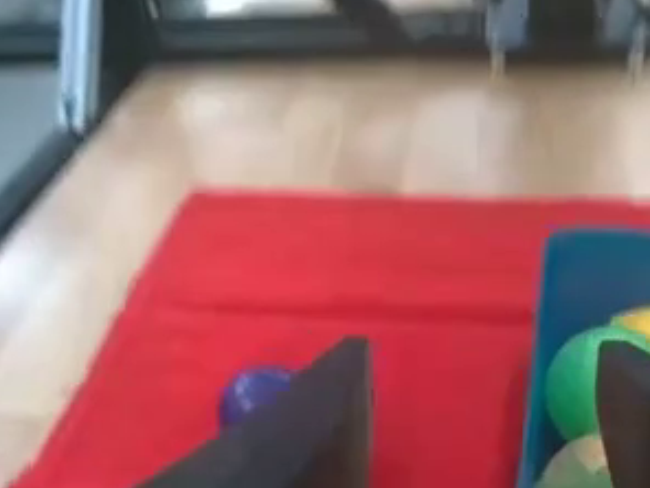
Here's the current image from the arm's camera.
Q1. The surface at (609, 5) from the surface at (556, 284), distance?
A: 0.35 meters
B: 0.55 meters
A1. A

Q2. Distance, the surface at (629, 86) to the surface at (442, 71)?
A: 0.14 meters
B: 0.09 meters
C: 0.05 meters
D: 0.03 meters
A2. A

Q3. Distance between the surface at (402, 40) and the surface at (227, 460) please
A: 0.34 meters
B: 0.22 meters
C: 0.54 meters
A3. C

